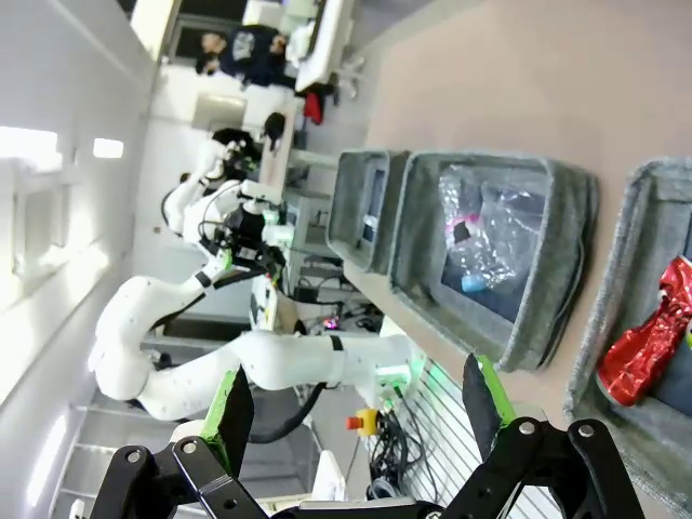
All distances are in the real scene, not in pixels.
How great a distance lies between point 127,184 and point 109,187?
2.465 ft

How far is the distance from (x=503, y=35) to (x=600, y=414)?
20.44 inches

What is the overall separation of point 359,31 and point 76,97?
9.872 ft

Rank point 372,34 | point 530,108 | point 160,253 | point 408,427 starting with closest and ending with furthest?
point 530,108 < point 408,427 < point 372,34 < point 160,253

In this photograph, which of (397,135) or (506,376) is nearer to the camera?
(506,376)

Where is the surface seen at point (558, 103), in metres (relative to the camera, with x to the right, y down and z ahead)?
(0.256, -0.197, 0.393)

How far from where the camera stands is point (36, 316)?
214.2 cm

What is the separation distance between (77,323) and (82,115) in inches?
75.94

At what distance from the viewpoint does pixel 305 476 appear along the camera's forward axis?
3800 mm

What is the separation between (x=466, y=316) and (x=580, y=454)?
0.47 meters

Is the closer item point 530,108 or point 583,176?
point 583,176

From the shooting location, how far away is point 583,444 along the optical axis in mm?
80

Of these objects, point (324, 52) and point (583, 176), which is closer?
point (583, 176)

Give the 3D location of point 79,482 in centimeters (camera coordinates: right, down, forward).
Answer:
(-207.7, 168.6, 230.8)

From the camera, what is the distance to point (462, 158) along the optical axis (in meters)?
0.48

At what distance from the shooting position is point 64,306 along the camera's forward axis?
2.73 metres

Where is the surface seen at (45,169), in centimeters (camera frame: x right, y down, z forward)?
(-206.9, -70.1, 215.6)

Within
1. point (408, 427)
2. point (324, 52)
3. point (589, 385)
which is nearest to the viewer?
point (589, 385)

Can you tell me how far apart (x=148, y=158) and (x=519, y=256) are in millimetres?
5946

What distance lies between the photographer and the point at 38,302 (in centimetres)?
218.9

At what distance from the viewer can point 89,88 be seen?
8.959 ft

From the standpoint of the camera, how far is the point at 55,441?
236.9 centimetres

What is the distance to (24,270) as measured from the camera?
75.68 inches
